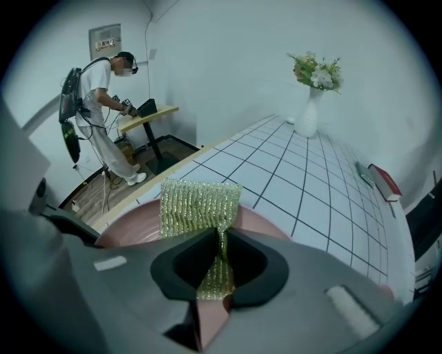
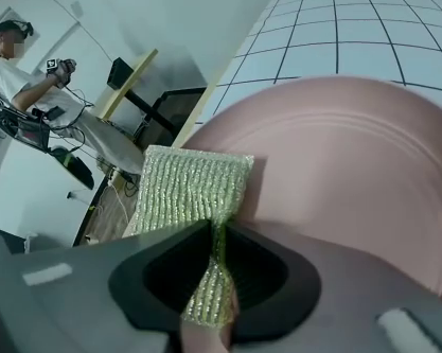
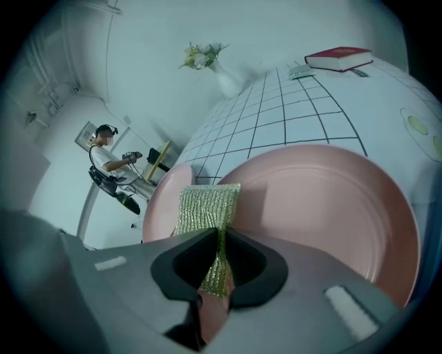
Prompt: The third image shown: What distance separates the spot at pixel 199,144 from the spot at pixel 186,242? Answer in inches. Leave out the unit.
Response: 14.1

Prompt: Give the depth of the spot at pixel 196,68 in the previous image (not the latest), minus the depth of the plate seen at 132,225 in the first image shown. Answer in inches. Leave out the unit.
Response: 42.0

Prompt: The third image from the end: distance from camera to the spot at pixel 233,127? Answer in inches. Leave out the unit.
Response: 36.2

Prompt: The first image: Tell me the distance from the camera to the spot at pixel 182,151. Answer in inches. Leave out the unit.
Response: 61.6

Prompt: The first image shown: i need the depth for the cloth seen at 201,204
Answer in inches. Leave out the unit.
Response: 4.5

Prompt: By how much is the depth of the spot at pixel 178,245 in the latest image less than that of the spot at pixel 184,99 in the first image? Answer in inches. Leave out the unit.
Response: 40.4

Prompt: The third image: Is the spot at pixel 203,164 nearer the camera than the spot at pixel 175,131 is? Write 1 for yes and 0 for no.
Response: 1

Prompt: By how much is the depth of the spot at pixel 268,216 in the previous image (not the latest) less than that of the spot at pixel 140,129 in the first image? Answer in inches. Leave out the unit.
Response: 50.7

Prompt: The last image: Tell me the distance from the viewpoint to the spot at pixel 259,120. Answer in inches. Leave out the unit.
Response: 9.1

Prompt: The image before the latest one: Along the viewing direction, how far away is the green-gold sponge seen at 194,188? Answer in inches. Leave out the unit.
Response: 4.9

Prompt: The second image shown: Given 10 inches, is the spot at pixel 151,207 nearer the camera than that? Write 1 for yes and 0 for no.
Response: 1

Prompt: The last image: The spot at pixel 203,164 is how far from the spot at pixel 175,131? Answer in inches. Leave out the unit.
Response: 56.8

